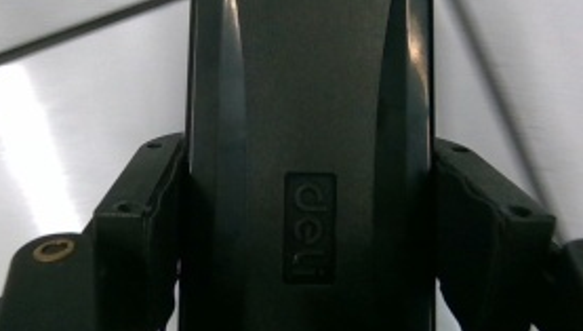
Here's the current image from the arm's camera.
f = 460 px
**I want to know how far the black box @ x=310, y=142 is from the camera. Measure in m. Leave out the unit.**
0.078

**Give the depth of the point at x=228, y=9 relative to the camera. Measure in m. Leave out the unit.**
0.077

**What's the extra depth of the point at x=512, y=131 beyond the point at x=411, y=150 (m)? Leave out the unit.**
0.047

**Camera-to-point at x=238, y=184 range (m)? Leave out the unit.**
0.076

